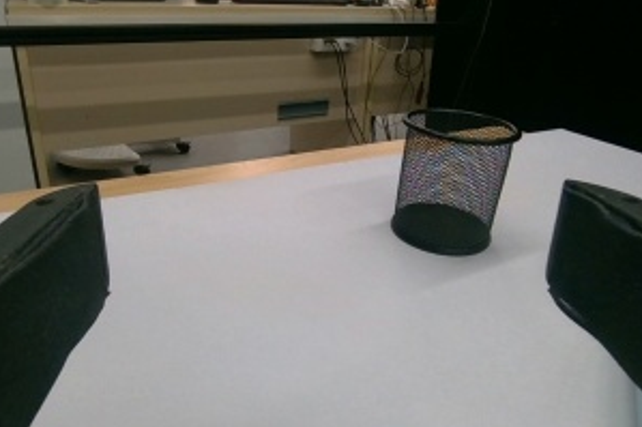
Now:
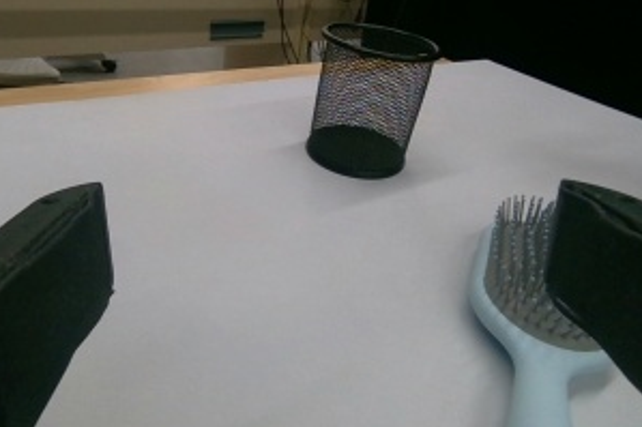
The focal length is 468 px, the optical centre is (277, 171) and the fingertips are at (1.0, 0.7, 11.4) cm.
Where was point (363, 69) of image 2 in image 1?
[445, 153]
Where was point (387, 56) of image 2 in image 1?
[468, 140]
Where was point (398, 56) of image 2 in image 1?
[478, 140]
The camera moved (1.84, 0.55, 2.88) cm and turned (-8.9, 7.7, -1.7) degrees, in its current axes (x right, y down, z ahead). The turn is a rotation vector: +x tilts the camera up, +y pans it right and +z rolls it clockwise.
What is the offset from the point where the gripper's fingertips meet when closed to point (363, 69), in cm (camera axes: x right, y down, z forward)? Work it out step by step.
In image 1: (445, 153)
Lens distortion: small
Corrected for the turn = (445, 153) rotated by (8.9, -7.7, 1.7) degrees = (381, 85)
Shift in x = 381 − 363 = 18 px
Pixels from centre = 381 − 277 = 104 px
Depth = (focal length × move right − pixels from centre × move ahead) ÷ shift = (468 × 1.84 − 104 × 2.88) ÷ 18 = (861.12 − 299.52) ÷ 18 = 561.6 ÷ 18 = 31.2 cm
Right of the camera = (x − centre x) × depth ÷ focal length = (363 − 277) × 31.2 ÷ 468 = 5.7 cm
Down from the camera = (y − centre y) × depth ÷ focal length = (69 − 171) × 31.2 ÷ 468 = -6.8 cm
Offset = (right, down, depth) − fingertips = (5.7, -6.8, 31.2) − (1.0, 0.7, 11.4) = (4.7, -7.5, 19.8) cm
Between the fingers? no
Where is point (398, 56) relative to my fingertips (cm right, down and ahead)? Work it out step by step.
In image 1: (478, 140)
Lens distortion: small
Corrected for the turn = (478, 140) rotated by (8.9, -7.7, 1.7) degrees = (412, 74)
Shift in y = 74 − 56 = 18 px
Pixels from centre = 74 − 171 = -97 px
Depth = (focal length × move down − pixels from centre × move ahead) ÷ shift = (468 × 0.55 − (-97) × 2.88) ÷ 18 = (257.4 − (-279.36)) ÷ 18 = 536.76 ÷ 18 = 29.8 cm
Right of the camera = (x − centre x) × depth ÷ focal length = (398 − 277) × 29.8 ÷ 468 = 7.7 cm
Down from the camera = (y − centre y) × depth ÷ focal length = (56 − 171) × 29.8 ÷ 468 = -7.3 cm
Offset = (right, down, depth) − fingertips = (7.7, -7.3, 29.8) − (1.0, 0.7, 11.4) = (6.7, -8.0, 18.4) cm
Between the fingers? no
